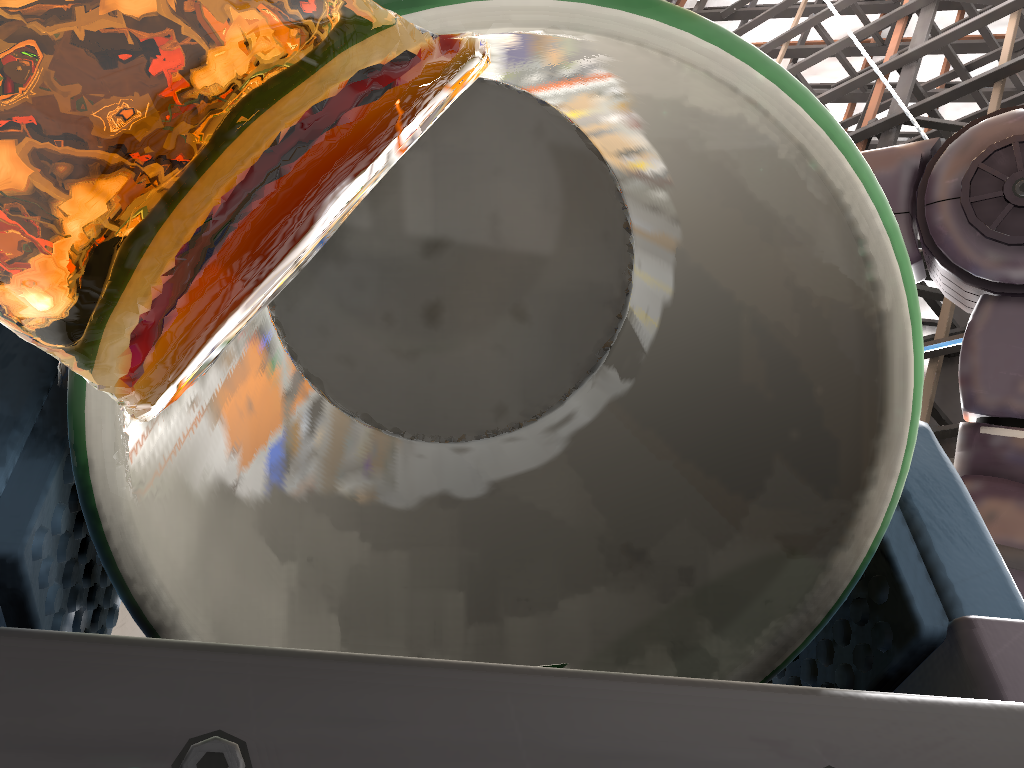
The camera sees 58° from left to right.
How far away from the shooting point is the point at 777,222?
0.335 ft

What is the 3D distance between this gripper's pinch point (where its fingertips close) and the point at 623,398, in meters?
0.04

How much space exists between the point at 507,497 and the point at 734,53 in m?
0.09

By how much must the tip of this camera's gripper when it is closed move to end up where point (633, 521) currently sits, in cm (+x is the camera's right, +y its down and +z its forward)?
(2.3, 2.3, 0.1)

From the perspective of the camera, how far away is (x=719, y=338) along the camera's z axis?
0.13 metres

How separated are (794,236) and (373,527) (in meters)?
0.07

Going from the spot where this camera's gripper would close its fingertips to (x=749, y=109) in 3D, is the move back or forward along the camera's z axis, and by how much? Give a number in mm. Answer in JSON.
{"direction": "back", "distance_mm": 49}

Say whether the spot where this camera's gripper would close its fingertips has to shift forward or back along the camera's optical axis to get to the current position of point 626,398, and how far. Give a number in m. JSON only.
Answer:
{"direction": "forward", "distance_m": 0.028}

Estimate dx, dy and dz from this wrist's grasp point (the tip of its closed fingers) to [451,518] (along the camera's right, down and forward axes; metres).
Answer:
(-0.004, 0.025, 0.017)

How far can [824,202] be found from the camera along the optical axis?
8.7cm

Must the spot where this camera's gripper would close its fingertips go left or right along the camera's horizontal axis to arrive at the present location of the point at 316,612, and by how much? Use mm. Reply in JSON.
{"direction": "left", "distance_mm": 17}

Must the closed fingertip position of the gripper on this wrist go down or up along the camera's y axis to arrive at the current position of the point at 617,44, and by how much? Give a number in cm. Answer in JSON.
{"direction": "up", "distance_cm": 2.6}

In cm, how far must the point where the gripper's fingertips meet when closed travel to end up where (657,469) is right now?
3.3

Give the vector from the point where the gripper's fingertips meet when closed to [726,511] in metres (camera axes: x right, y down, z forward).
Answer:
(0.033, 0.020, -0.015)

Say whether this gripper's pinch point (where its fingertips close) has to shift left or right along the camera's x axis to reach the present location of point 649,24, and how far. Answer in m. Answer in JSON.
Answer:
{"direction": "right", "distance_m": 0.017}

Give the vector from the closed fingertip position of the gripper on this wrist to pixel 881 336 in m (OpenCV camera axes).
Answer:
(0.042, -0.001, -0.043)

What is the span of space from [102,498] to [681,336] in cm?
9.2

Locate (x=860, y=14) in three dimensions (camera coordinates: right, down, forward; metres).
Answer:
(3.684, -3.906, 9.754)

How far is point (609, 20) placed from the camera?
0.07m

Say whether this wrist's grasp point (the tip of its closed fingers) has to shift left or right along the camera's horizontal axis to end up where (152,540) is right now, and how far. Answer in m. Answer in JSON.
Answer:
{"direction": "left", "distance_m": 0.028}
